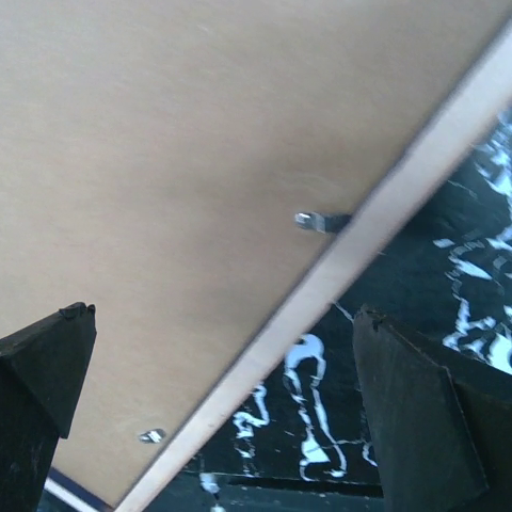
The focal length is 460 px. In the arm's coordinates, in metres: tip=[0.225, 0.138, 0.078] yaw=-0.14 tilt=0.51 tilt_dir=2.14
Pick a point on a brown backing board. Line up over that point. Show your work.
Brown backing board: pixel (59, 154)
Going straight down, the gripper lands at: (274, 235)
Gap right in the image ≈ -0.106 m
Gap up in the image ≈ 0.027 m
Image right, in the arm's axes = (cos(yaw), sin(yaw)) = (cos(-0.14), sin(-0.14)) = (0.990, -0.140)
Image up, in the arm's axes = (-sin(yaw), cos(yaw)) = (0.140, 0.990)
Move = gap right · image right + gap up · image up = -0.106 · (0.990, -0.140) + 0.027 · (0.140, 0.990) = (-0.101, 0.042) m
Goal = tip + move = (0.225, 0.138) + (-0.101, 0.042) = (0.124, 0.180) m
Length of the move = √((-0.101)² + 0.042²) = 0.109 m
Already lined up (within 0.02 m)? 0.109 ≥ 0.02, so no
